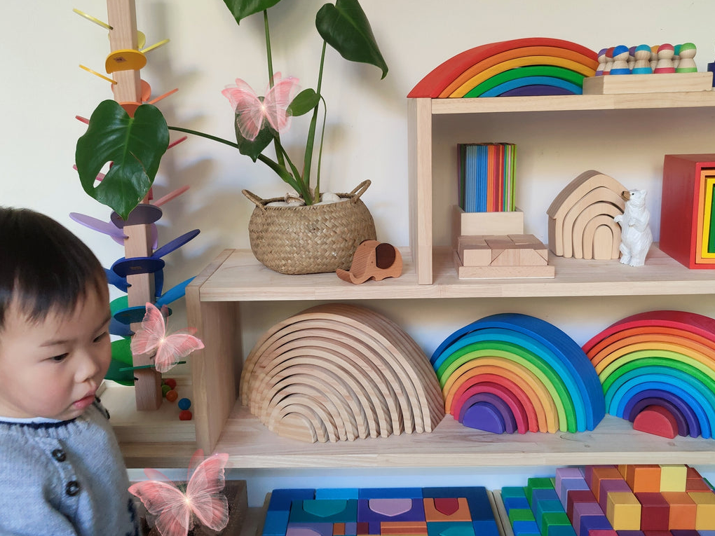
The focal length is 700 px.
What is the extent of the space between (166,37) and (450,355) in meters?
0.84

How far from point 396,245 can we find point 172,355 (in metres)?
0.58

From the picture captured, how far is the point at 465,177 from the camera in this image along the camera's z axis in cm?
129

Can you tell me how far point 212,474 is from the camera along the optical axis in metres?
1.02

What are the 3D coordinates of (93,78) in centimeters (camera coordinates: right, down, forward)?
(-53, -38, 141)

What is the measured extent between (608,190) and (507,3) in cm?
42

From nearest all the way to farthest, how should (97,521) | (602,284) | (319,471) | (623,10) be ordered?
(97,521) < (602,284) < (623,10) < (319,471)

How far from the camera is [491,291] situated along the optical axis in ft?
3.72

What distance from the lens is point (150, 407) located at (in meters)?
1.39

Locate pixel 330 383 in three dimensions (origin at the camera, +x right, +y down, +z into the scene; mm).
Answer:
(-48, 207, 1261)

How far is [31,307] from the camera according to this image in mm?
826

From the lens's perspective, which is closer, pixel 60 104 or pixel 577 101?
pixel 577 101

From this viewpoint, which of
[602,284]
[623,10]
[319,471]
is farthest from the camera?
[319,471]

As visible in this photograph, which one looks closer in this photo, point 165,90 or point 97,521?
point 97,521

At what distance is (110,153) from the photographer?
104 centimetres

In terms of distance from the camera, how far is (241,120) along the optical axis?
1.14 meters

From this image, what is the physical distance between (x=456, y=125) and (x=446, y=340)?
0.43 m

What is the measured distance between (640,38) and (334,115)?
617 mm

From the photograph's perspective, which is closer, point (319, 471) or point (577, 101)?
point (577, 101)

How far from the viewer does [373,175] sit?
4.74 ft

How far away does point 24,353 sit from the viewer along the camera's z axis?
0.83 metres

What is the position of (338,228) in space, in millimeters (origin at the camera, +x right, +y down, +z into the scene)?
(-31, -68, 1197)

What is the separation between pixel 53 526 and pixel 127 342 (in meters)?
0.54
